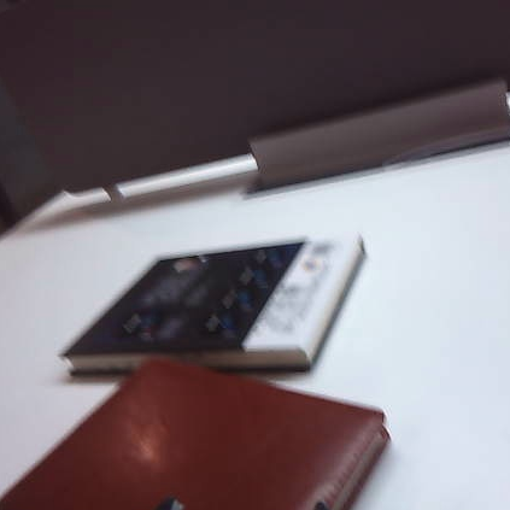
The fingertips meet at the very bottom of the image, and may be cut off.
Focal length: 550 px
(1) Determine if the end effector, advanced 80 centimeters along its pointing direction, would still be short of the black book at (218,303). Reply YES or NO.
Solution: NO.
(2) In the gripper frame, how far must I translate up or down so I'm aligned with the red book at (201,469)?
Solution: 178 millimeters down.
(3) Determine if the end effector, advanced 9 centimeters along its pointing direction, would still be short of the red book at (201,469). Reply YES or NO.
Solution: YES.
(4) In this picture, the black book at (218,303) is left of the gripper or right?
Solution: Left.
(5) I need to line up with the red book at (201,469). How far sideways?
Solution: 48 millimeters left.
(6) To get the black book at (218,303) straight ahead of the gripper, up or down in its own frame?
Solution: Down.
